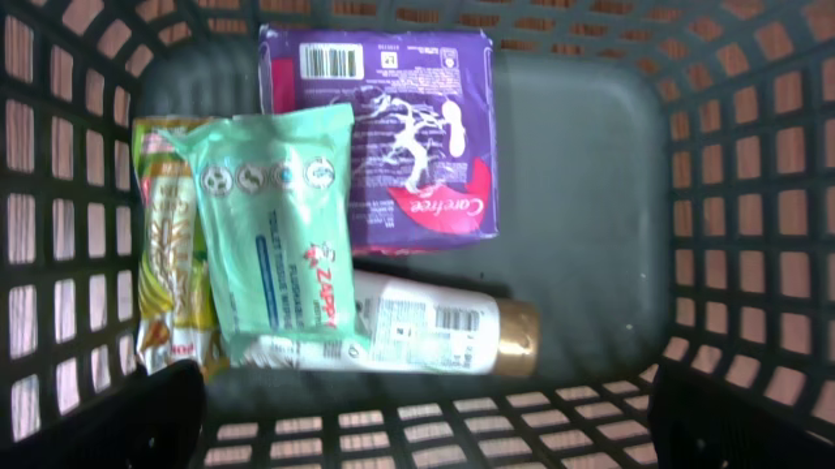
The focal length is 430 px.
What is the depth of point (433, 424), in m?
0.246
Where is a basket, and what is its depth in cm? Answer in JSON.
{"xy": [662, 246], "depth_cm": 31.7}
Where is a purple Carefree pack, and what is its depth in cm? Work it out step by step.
Position in the image: (412, 77)
Opposite edges: (379, 33), (379, 252)
Size in pixels = 252 - 33 = 219 px
True size ≈ 12.0 cm
Depth = focal length * true size / size in pixels = 430 * 12.0 / 219 = 23.6 cm
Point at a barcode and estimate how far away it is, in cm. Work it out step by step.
Position in the image: (332, 60)
Opposite edges: (300, 61), (362, 61)
Size in pixels = 362 - 300 = 62 px
True size ≈ 3.2 cm
Depth = focal length * true size / size in pixels = 430 * 3.2 / 62 = 22.2 cm
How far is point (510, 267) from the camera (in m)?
0.302
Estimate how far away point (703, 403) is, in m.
0.073
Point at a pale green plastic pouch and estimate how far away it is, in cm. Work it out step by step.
Position in the image: (268, 160)
Opposite edges: (258, 116), (294, 337)
Size in pixels = sqrt((294 - 258)^2 + (337 - 116)^2) = 224 px
True size ≈ 10.9 cm
Depth = focal length * true size / size in pixels = 430 * 10.9 / 224 = 20.9 cm
